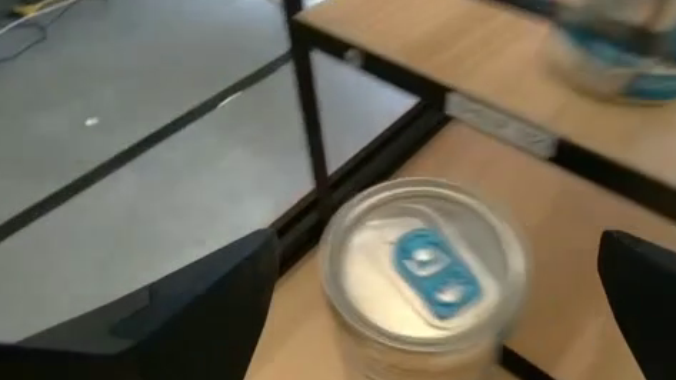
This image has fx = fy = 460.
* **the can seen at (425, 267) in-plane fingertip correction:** 0.1 inches to the left / 0.3 inches down.
